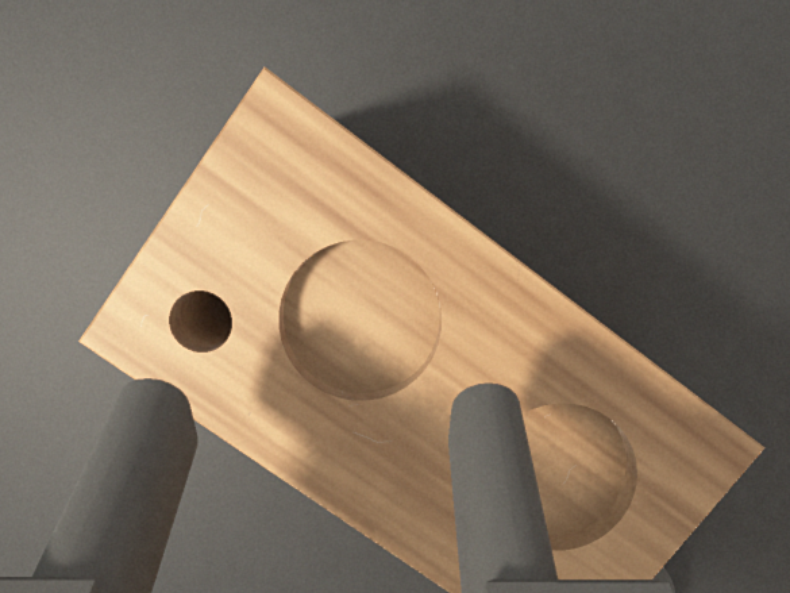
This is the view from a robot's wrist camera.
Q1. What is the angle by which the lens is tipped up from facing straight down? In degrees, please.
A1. 7

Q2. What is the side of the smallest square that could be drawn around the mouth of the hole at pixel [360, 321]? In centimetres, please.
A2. 3.3

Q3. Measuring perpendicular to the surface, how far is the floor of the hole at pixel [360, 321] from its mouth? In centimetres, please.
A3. 0.6

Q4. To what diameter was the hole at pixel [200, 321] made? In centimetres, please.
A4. 1.3

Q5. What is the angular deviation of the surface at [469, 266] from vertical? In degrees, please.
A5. 90

